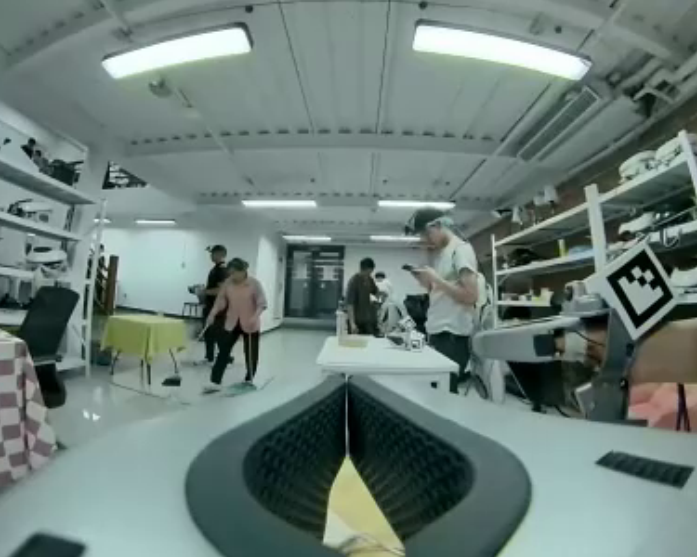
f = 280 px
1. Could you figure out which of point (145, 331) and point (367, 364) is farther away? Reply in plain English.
Point (145, 331) is further.
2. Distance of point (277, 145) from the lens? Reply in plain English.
The depth is 3.03 metres.
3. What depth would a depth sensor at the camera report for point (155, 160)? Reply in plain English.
Looks like 3.62 metres.
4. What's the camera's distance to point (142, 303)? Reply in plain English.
Looks like 5.37 metres.
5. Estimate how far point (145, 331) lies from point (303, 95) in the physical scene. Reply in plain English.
It's about 2.90 metres.
